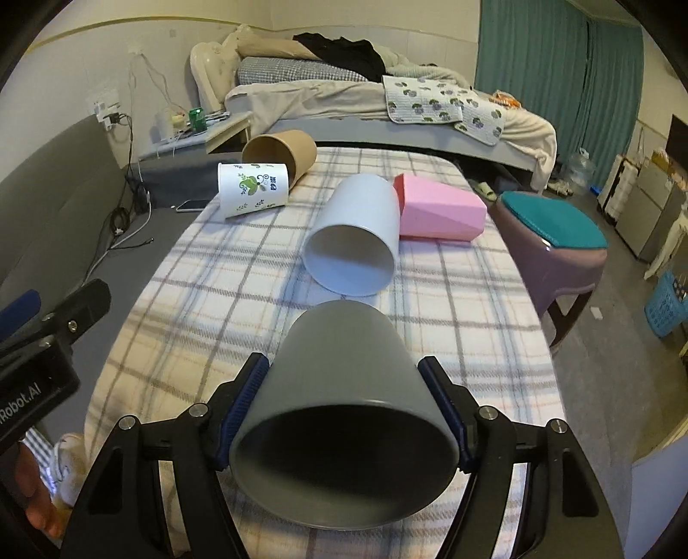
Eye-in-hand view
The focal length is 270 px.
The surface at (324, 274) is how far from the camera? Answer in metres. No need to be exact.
Maybe 0.22 meters.
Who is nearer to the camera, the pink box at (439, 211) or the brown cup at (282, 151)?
Closer: the pink box
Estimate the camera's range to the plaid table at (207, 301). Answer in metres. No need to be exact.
The plaid table at (207, 301) sits about 0.21 meters away.
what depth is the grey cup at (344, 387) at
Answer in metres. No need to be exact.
The depth is 0.07 meters.
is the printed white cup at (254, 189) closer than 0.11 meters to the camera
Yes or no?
No
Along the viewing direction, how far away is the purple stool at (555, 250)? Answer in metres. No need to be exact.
Close to 0.36 meters.
